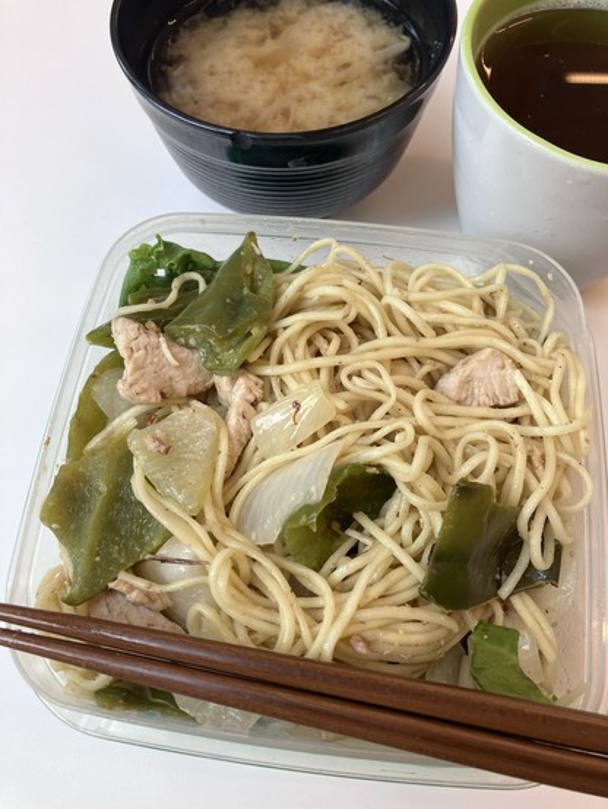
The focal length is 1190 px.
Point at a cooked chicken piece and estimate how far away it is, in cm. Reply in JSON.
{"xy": [238, 409], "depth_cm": 33.9}
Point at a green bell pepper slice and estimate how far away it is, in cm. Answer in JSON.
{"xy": [100, 517], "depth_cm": 32.5}
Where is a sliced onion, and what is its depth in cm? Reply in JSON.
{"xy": [285, 494], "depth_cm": 32.5}
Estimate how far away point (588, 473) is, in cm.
33.9
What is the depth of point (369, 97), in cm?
38.8
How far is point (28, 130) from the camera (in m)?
0.45
